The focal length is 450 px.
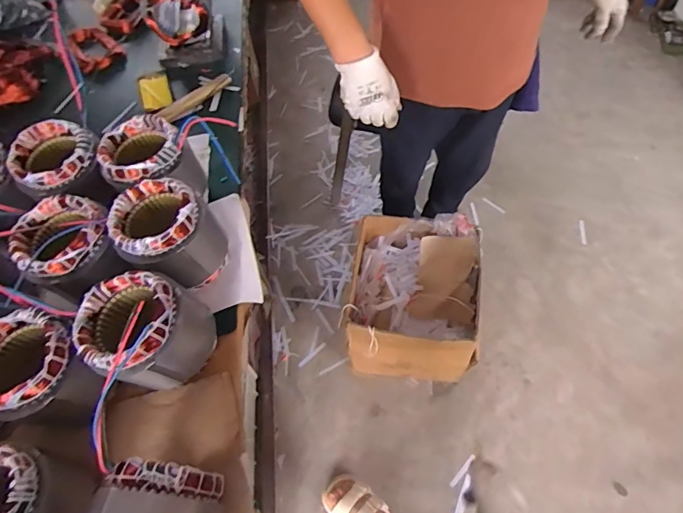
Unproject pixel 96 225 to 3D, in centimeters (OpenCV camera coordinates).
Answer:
(-39.3, -5.1, 75.8)

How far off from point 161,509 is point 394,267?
38.61 inches

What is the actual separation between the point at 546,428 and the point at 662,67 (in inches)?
72.09

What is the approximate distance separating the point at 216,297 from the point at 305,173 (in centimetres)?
126.8

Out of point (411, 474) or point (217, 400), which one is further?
point (411, 474)

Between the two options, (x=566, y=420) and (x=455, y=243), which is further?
(x=566, y=420)

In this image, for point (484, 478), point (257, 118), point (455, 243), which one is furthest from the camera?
point (257, 118)

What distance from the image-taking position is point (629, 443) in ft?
4.610

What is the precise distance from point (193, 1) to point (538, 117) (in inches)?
55.99

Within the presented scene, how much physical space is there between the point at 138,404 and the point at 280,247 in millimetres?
1094

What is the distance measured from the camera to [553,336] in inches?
61.72

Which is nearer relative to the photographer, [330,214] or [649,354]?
[649,354]

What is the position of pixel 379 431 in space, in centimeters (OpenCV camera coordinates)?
(12.7, 56.2, 146.9)

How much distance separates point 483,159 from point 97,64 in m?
1.076

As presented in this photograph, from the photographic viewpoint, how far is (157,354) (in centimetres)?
66.0

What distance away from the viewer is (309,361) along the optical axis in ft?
5.247

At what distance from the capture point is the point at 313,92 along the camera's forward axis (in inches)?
91.82

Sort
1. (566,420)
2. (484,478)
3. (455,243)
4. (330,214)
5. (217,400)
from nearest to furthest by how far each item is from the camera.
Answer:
1. (484,478)
2. (217,400)
3. (455,243)
4. (566,420)
5. (330,214)

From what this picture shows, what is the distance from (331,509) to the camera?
4.221ft

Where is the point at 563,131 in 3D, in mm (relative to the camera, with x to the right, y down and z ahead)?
(967, -546, 1889)

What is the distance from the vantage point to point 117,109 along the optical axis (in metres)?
1.252

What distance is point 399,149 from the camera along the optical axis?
1239 mm

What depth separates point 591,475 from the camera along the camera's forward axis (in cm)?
139.2
